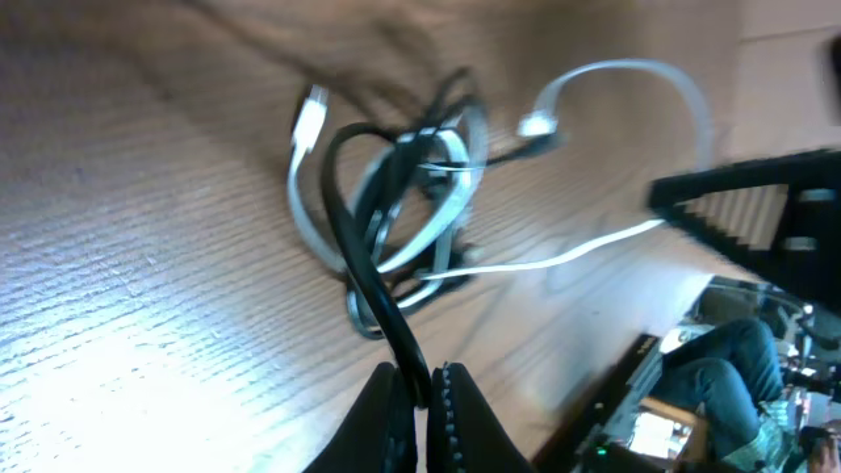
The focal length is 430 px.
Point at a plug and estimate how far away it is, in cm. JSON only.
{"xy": [313, 109], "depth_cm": 19.4}
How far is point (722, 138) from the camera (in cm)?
66.8
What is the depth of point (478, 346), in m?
0.311
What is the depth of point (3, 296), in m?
0.133
